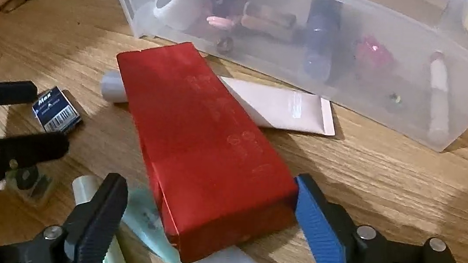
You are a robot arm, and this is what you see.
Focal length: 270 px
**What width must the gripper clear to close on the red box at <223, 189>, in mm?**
about 53 mm

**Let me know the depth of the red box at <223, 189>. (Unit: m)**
about 0.099 m

